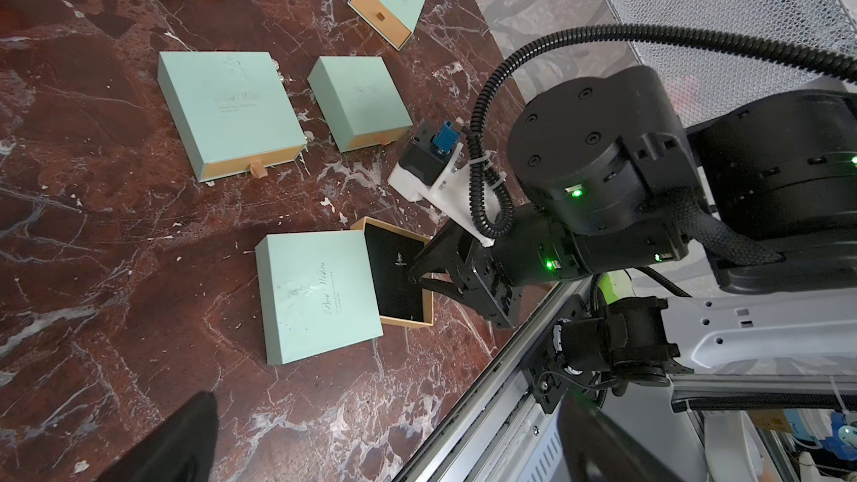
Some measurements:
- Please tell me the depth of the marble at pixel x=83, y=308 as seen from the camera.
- 22.2 centimetres.
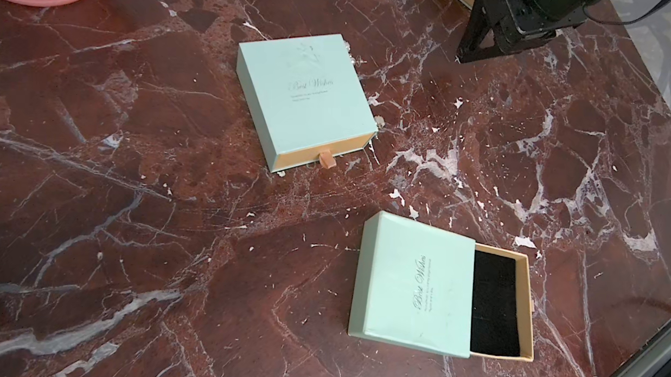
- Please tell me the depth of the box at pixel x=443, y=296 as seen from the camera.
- 29.2 centimetres.
